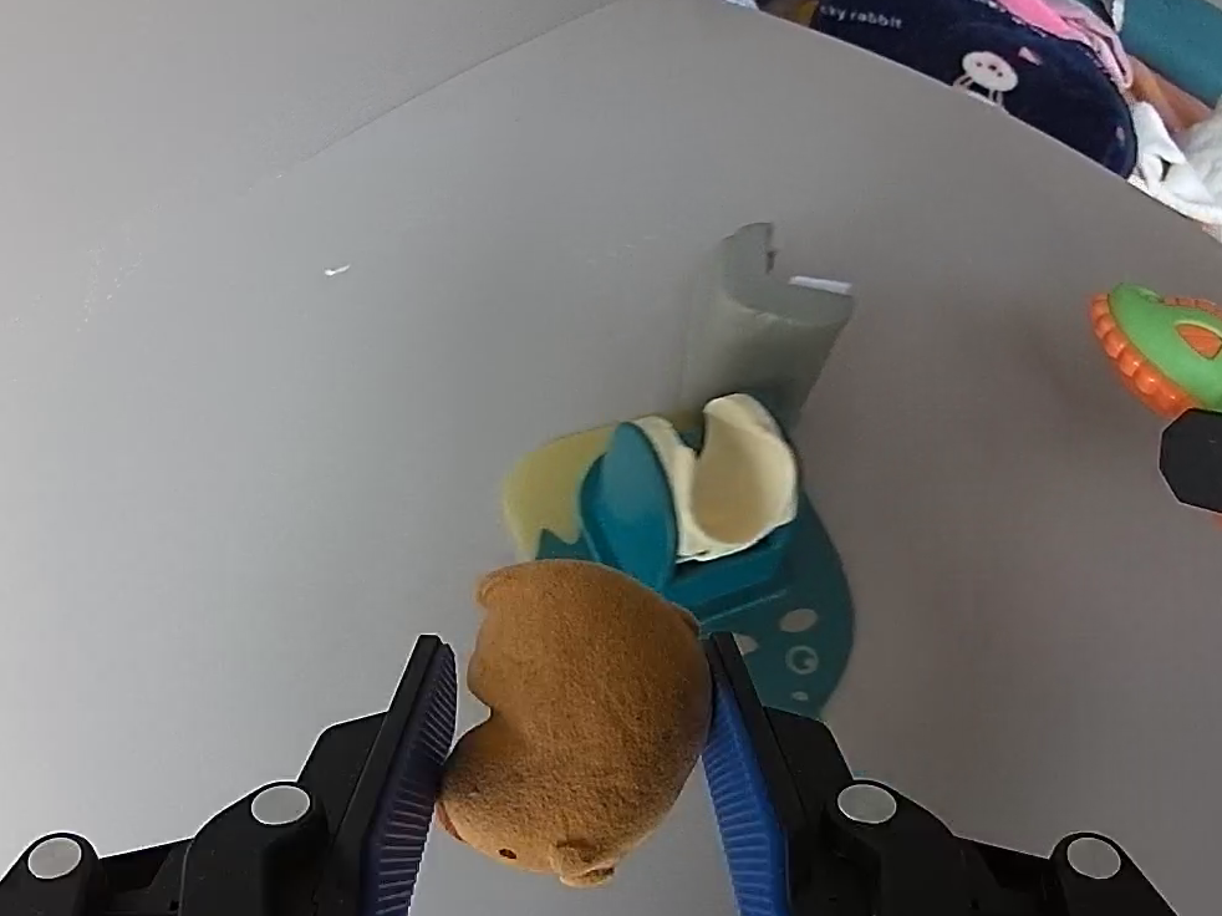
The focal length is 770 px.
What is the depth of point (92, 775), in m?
0.152
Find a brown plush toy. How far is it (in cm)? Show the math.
Position in the image: (591, 681)
Opposite edges: (487, 706), (701, 746)
Span in pixels = √((701 - 487)² + (746 - 706)²) = 218 px
Real span ≈ 2.9 cm
Depth = focal length · real span / span in pixels = 770 · 2.9 / 218 = 10.2 cm
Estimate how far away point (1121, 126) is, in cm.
45.5
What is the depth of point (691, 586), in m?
0.173
